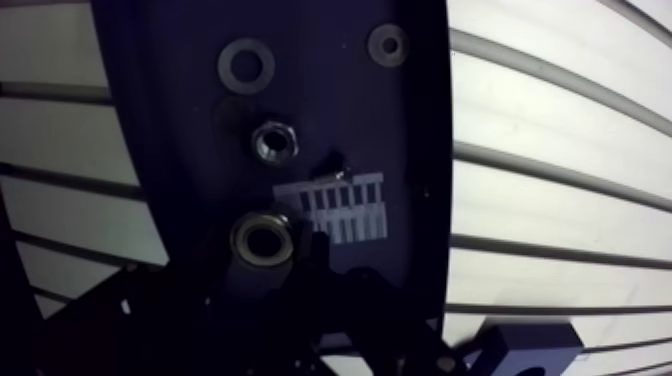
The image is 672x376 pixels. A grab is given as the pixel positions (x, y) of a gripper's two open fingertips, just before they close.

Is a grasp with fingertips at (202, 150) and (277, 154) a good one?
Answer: No

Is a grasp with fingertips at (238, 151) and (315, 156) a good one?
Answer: Yes

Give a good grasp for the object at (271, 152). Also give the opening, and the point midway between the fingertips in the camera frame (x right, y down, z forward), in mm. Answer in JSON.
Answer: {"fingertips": [[230, 124], [322, 150]], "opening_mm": 40, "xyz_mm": [-23, -26, 158]}

